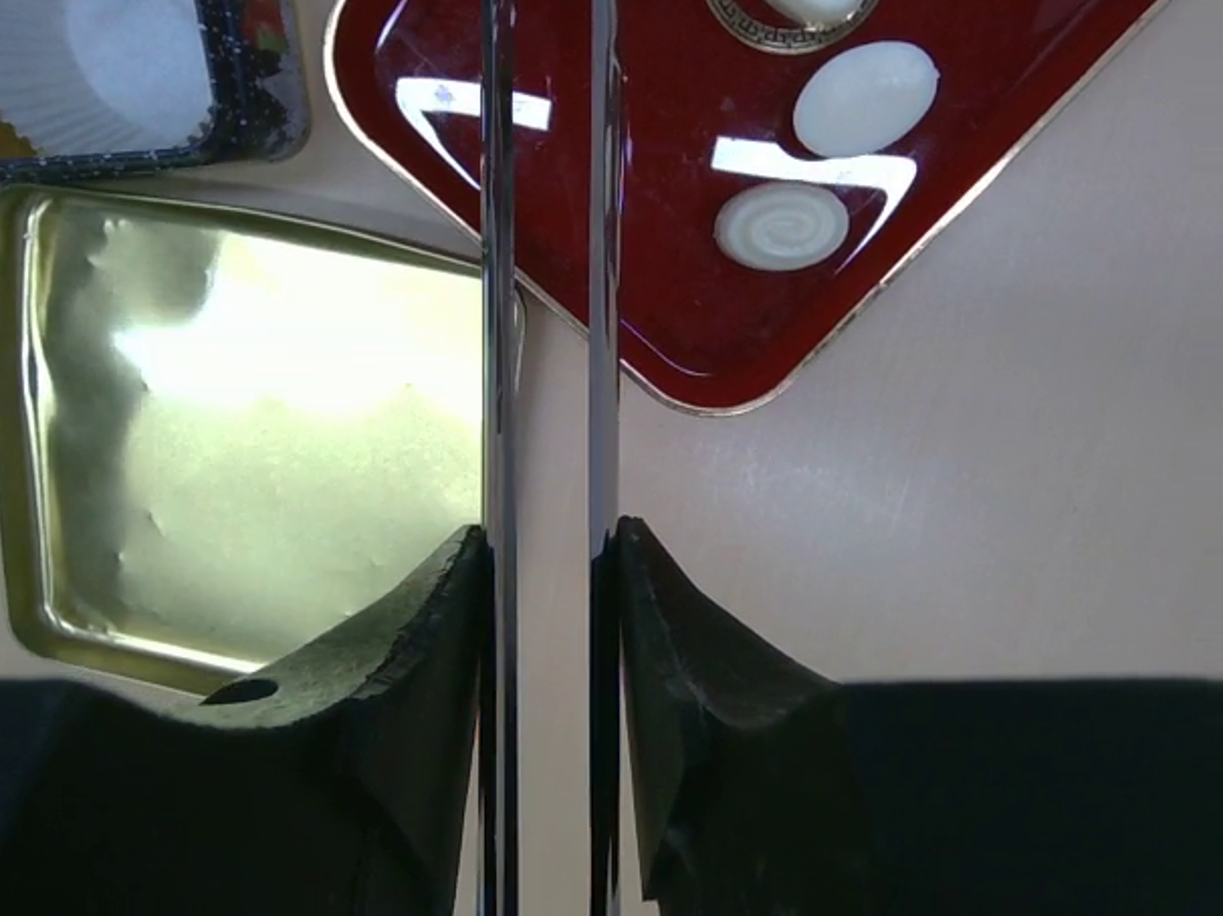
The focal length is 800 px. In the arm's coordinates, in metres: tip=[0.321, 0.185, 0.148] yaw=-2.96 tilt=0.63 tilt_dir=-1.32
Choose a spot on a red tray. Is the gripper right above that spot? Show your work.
Red tray: at (1018, 23)
Where the gripper would land: (585, 409)
Error right in the image ≈ 0.123 m
Error up in the image ≈ 0.112 m
Image right, in the arm's axes = (cos(yaw), sin(yaw)) = (cos(-2.96), sin(-2.96)) = (-0.984, -0.181)
Image up, in the arm's axes = (-sin(yaw), cos(yaw)) = (0.181, -0.984)
Move = error right · image right + error up · image up = 0.123 · (-0.984, -0.181) + 0.112 · (0.181, -0.984) = (-0.101, -0.132) m
New position = tip + move = (0.321, 0.185) + (-0.101, -0.132) = (0.220, 0.053) m
Length of the move = √((-0.101)² + (-0.132)²) = 0.166 m
Lined up (within 0.02 m)? 0.166 ≥ 0.02, so no
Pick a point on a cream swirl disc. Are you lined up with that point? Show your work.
Cream swirl disc: at (782, 224)
Where the gripper would land: (585, 409)
Error right in the image ≈ 0.058 m
Error up in the image ≈ 0.057 m
Image right, in the arm's axes = (cos(yaw), sin(yaw)) = (cos(-2.96), sin(-2.96)) = (-0.984, -0.181)
Image up, in the arm's axes = (-sin(yaw), cos(yaw)) = (0.181, -0.984)
Move = error right · image right + error up · image up = 0.058 · (-0.984, -0.181) + 0.057 · (0.181, -0.984) = (-0.047, -0.067) m
New position = tip + move = (0.321, 0.185) + (-0.047, -0.067) = (0.274, 0.118) m
Length of the move = √((-0.047)² + (-0.067)²) = 0.082 m
Lined up (within 0.02 m)? 0.082 ≥ 0.02, so no
